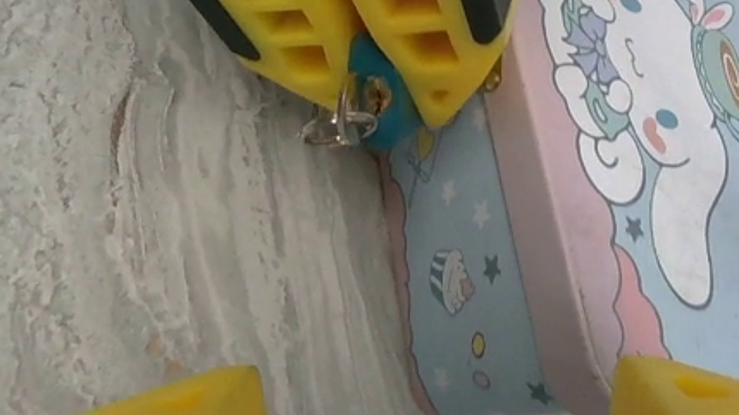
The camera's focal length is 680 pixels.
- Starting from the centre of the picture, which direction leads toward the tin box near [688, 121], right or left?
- right
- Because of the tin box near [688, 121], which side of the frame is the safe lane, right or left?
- left
